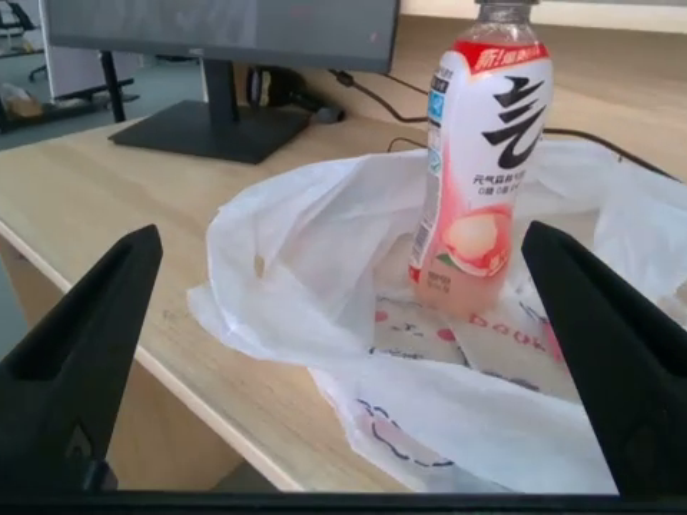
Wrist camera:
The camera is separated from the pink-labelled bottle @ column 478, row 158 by 0.272 m.
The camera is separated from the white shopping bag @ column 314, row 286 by 0.322 m.
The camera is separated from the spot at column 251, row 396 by 0.290 m.
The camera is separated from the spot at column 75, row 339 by 0.083 m.
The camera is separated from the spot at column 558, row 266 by 0.108 m.
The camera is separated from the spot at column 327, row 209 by 0.332 m.
